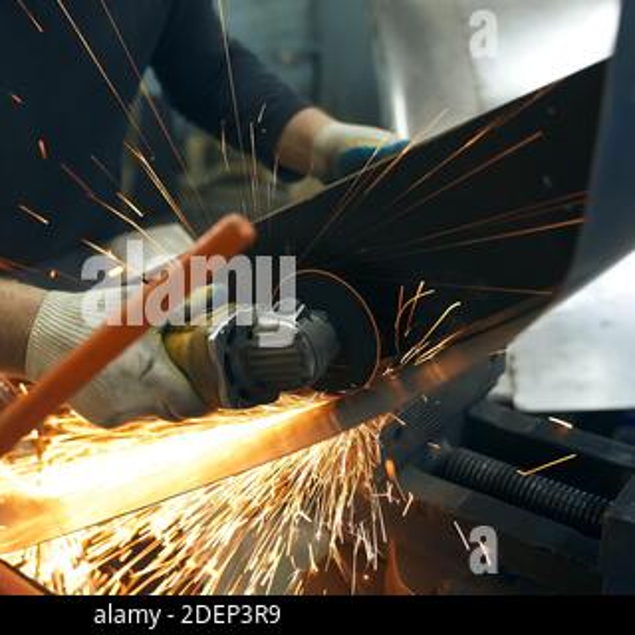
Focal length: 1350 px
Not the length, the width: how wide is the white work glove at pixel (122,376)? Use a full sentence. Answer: Edge to edge, the white work glove at pixel (122,376) spans 0.12 m.
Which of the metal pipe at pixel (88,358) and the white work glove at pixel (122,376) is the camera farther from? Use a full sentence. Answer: Looking at the metal pipe at pixel (88,358) and the white work glove at pixel (122,376), the one further back is the white work glove.
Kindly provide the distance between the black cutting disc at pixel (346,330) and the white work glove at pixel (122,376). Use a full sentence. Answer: The distance of the black cutting disc at pixel (346,330) from the white work glove at pixel (122,376) is about 0.20 m.
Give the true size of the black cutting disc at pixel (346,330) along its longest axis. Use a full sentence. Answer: At full length, the black cutting disc at pixel (346,330) measures close to 0.11 m.
